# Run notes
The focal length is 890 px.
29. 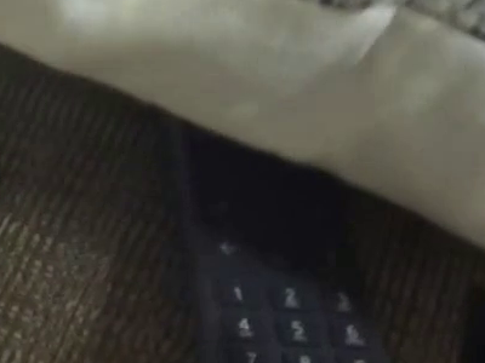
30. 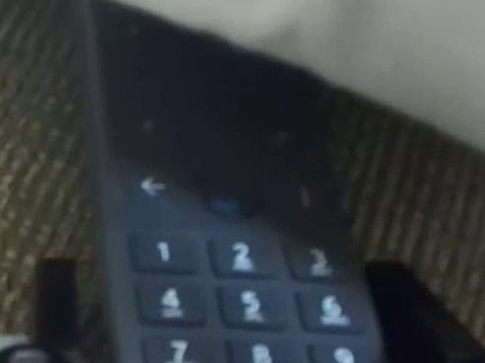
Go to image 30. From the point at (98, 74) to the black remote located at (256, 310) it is 5.2 centimetres.
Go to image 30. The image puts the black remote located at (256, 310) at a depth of 14.4 centimetres.
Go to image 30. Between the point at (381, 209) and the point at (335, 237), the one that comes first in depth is the point at (335, 237).
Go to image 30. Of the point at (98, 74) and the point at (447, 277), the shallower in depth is the point at (98, 74).
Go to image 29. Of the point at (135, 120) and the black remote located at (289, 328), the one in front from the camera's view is the black remote located at (289, 328).
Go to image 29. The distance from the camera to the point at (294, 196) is 23.7 centimetres.
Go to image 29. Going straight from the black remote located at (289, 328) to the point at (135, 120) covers 8.4 centimetres.
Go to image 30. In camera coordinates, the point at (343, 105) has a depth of 19.6 centimetres.
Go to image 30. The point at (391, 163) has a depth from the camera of 19.4 centimetres.
